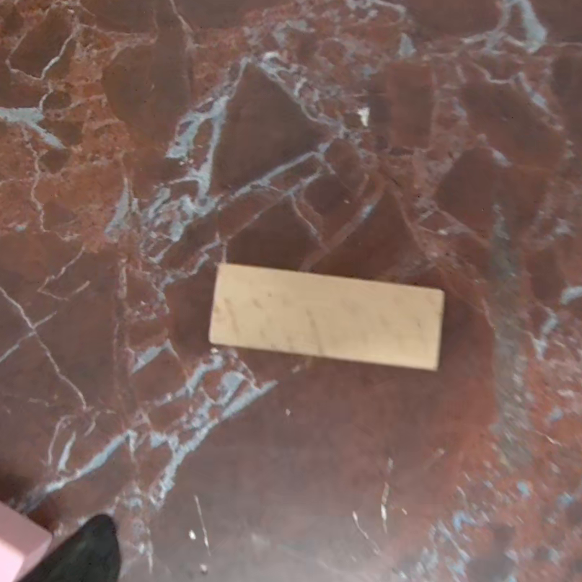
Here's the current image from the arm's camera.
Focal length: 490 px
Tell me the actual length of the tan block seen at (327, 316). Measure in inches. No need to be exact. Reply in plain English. In the real world, the longest dimension of the tan block seen at (327, 316) is about 3 in.
